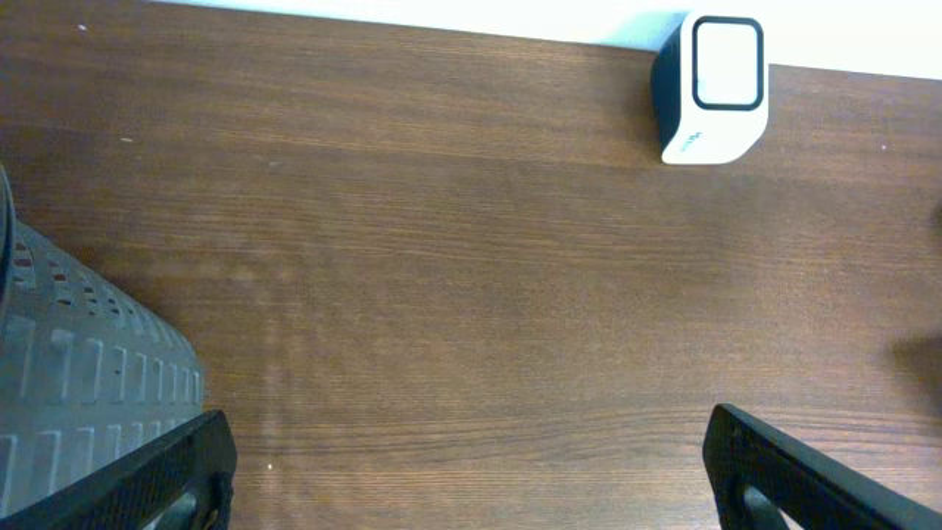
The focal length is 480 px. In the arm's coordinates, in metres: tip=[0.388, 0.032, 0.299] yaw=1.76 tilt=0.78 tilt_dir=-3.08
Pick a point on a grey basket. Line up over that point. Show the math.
Grey basket: at (99, 365)
Spot straight below the gripper: (421, 423)
Error right in the image ≈ -0.144 m
Error up in the image ≈ 0.023 m
Image right, in the arm's axes = (cos(yaw), sin(yaw)) = (cos(1.76), sin(1.76)) = (-0.188, 0.982)
Image up, in the arm's axes = (-sin(yaw), cos(yaw)) = (-0.982, -0.188)
Move = error right × image right + error up × image up = -0.144 × (-0.188, 0.982) + 0.023 × (-0.982, -0.188) = (0.004, -0.146) m
Target = tip + move = (0.388, 0.032) + (0.004, -0.146) = (0.392, -0.114) m
Distance to move = √(0.004² + (-0.146)²) = 0.146 m
Lined up to begin with (within 0.02 m)? 0.146 ≥ 0.02, so no
